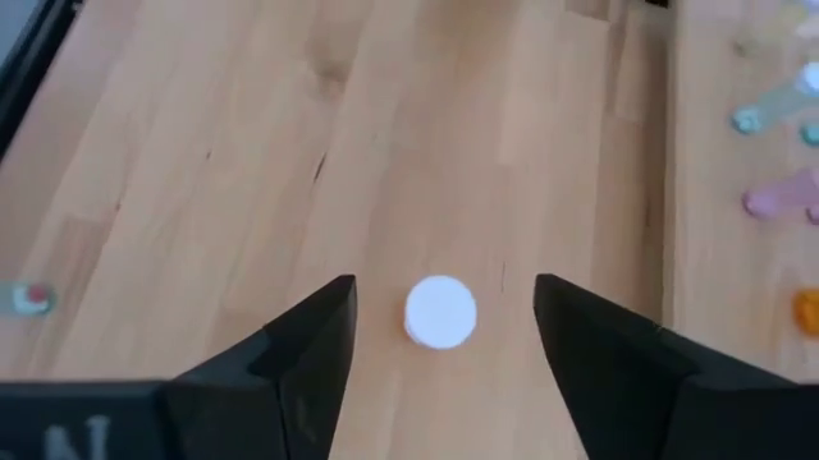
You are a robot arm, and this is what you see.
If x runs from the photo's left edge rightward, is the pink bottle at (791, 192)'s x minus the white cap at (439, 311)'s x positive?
yes

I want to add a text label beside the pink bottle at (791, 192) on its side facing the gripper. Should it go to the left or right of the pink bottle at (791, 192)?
left

